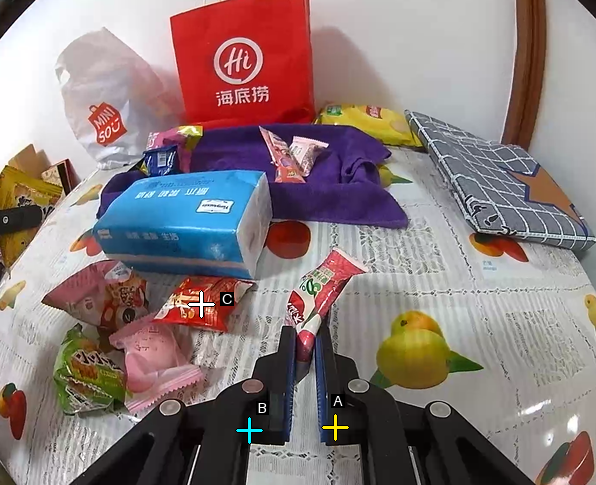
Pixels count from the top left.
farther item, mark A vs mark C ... Mark C.
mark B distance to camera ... 0.061 meters.
